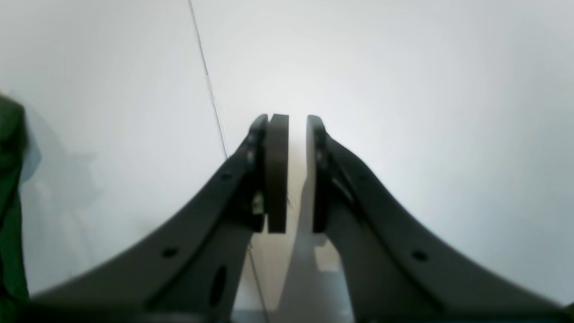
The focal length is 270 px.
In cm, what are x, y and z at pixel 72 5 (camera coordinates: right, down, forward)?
(-18.1, -13.2, 22.7)

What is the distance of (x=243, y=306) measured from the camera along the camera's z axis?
18.8 centimetres

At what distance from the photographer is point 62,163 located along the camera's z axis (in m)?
0.213

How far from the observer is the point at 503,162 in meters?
0.175

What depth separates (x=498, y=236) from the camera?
17.2cm

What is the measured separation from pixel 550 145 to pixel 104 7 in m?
0.348

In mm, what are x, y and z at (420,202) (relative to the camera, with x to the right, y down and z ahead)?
(90, 27, 179)

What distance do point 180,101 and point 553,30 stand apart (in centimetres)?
27.0

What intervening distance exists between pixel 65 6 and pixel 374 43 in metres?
0.257

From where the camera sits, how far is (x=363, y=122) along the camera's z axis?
188 millimetres

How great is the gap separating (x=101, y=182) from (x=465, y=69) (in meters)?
0.278

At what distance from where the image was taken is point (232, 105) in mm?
200

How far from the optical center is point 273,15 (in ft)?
0.668

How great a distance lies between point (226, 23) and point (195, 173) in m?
0.116

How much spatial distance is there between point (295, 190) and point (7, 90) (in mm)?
256

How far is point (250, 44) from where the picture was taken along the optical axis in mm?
203

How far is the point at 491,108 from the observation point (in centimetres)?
17.9

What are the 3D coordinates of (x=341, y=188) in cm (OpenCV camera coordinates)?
(1.7, 0.8, 8.2)
